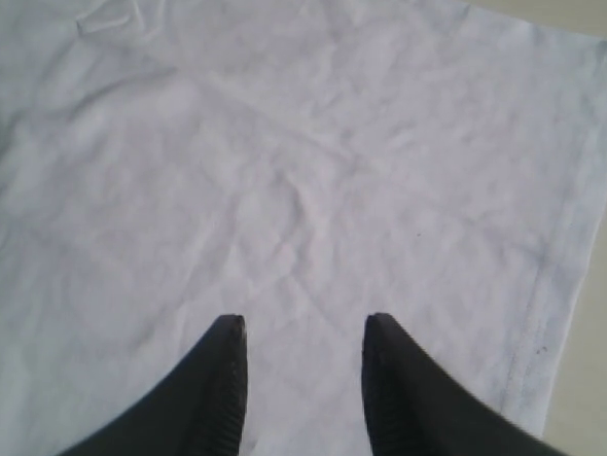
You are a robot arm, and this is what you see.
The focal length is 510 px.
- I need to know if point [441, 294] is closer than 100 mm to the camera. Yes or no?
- No.
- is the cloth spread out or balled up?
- Spread out, with some wrinkles
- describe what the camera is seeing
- A wrinkled whitish cloth lies on a beige surface, with two black gripper fingers reaching in from the bottom of the view.
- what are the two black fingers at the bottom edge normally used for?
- Gripping objects
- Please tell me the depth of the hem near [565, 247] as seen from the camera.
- About 266 mm.
